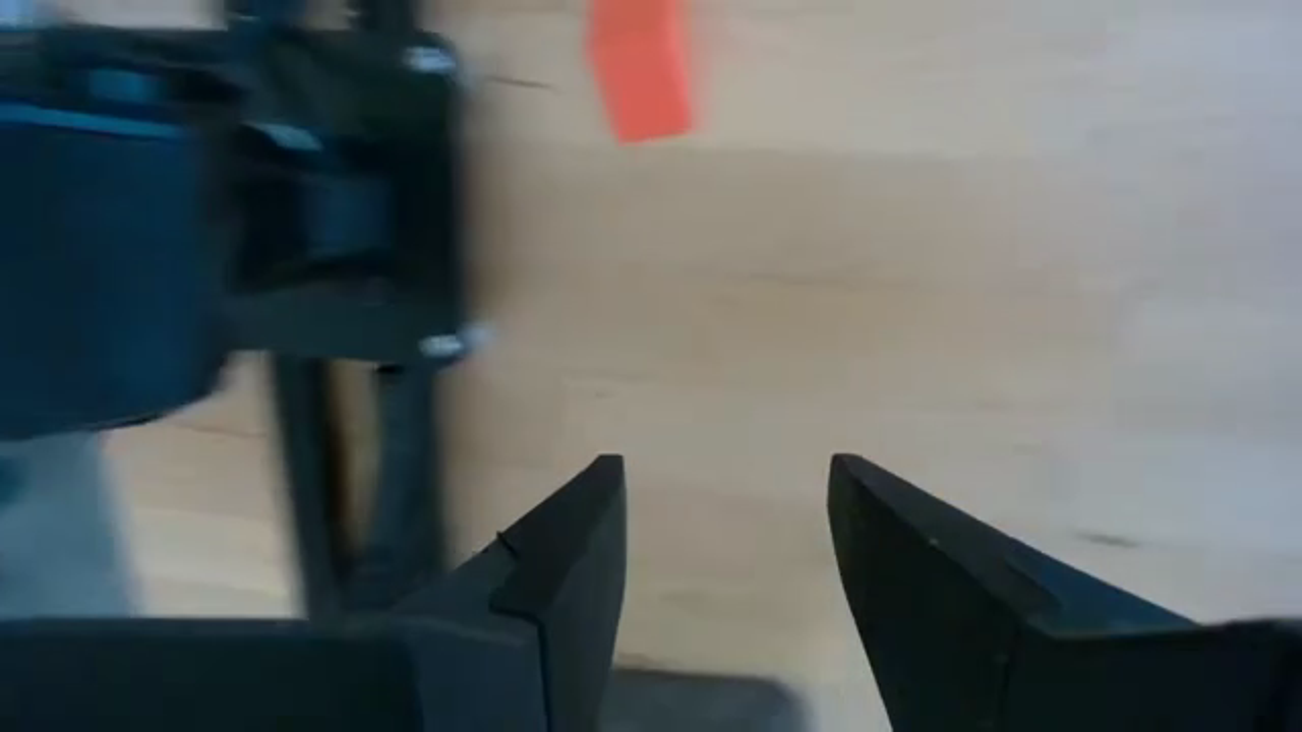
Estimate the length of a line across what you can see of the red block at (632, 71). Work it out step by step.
Actual span ≈ 3.7 cm
Edge pixels: (593, 71), (692, 71)
Span in pixels = 692 − 593 = 99 px
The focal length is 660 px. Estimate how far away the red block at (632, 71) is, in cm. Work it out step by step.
Distance from the camera = focal length × actual span ÷ span in pixels = 660 × 3.7 ÷ 99 = 24.7 cm
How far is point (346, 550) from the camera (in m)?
0.314
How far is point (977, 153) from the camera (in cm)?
23.0
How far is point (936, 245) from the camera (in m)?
0.242
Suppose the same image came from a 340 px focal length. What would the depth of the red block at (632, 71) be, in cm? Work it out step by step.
Distance from the camera = focal length × actual span ÷ span in pixels = 340 × 3.7 ÷ 99 = 12.7 cm
